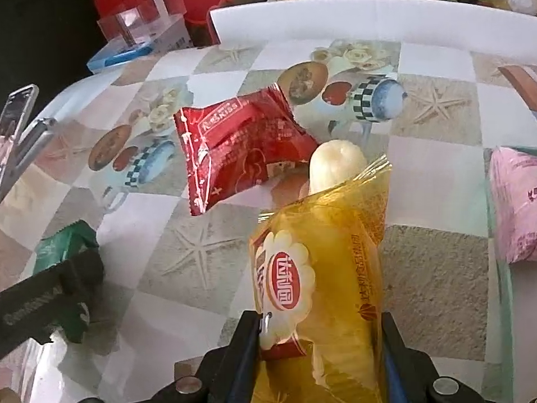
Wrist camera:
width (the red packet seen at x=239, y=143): 6.4 centimetres
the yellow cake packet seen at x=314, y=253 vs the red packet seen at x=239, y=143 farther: the red packet
